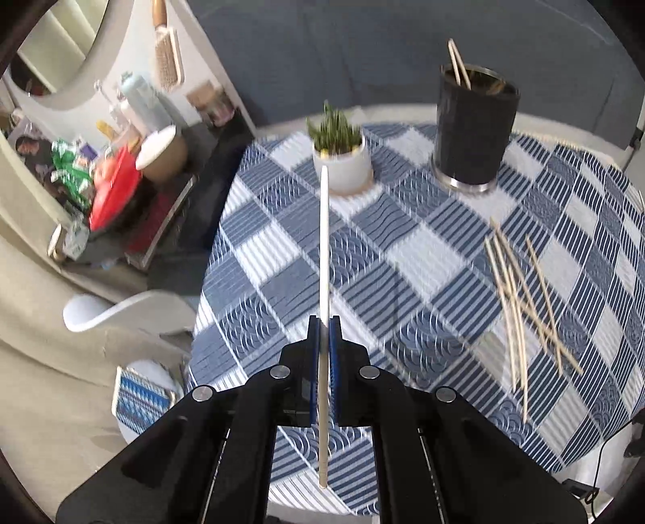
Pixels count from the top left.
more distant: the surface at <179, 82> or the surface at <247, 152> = The surface at <247, 152>
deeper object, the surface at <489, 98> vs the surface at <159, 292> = The surface at <159, 292>
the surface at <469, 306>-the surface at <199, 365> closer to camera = The surface at <469, 306>
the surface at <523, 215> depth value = 269 millimetres
